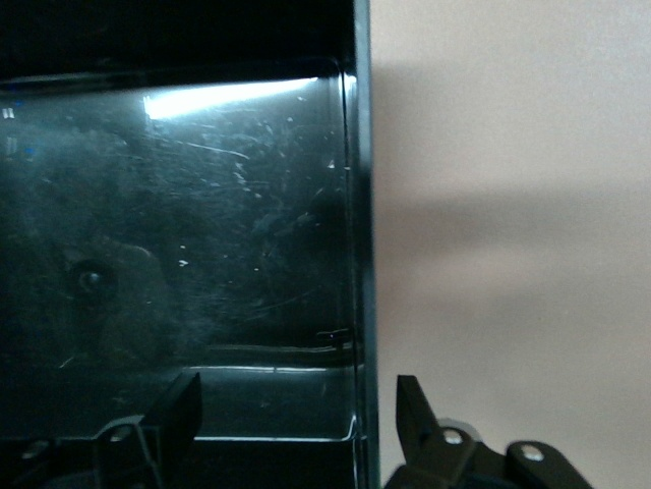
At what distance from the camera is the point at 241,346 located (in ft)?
0.753

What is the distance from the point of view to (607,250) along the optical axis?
20.3 centimetres

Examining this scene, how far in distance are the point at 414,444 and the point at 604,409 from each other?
17.3 centimetres

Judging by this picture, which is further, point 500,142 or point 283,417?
point 283,417

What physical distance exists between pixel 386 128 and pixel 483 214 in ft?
0.220

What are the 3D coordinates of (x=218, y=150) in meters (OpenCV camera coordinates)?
(-0.057, -0.050, 0.203)

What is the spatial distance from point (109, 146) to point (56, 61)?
1.70 inches

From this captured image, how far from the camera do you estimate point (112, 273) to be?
0.741 feet

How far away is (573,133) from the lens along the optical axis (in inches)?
7.52

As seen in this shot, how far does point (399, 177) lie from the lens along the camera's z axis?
0.201m

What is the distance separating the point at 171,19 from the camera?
5.82 inches

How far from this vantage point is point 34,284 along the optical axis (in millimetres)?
232

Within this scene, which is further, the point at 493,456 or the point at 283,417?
the point at 283,417

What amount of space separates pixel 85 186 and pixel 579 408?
1.003 feet

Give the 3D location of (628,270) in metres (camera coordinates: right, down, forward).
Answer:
(0.157, 0.013, 0.204)

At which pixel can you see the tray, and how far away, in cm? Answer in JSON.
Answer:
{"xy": [183, 204], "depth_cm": 21.2}

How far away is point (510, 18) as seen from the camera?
18.1 cm

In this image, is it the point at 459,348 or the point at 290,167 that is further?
the point at 459,348
